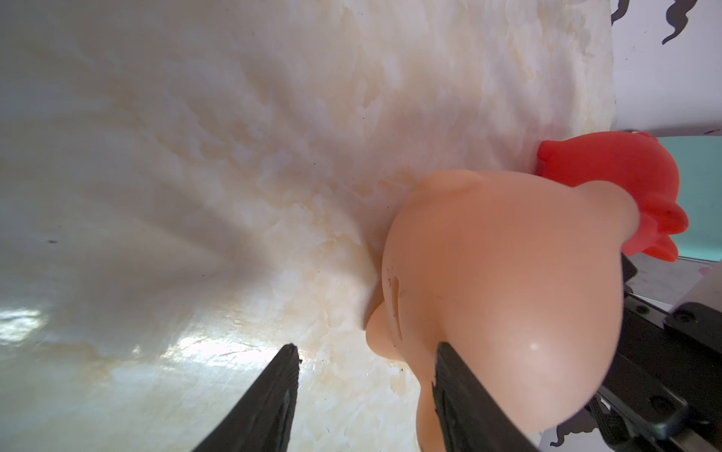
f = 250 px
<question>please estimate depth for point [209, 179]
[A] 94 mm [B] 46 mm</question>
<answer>A</answer>
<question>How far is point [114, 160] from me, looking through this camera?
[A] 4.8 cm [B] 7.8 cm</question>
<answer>B</answer>
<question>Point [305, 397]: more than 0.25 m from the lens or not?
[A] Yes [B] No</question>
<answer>B</answer>
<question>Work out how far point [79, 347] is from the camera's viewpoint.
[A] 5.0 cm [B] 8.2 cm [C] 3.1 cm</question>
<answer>B</answer>
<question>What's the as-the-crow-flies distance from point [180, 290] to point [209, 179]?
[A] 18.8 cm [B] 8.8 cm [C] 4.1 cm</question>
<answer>C</answer>
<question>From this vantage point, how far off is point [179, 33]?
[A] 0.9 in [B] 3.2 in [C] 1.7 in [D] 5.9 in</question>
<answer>B</answer>
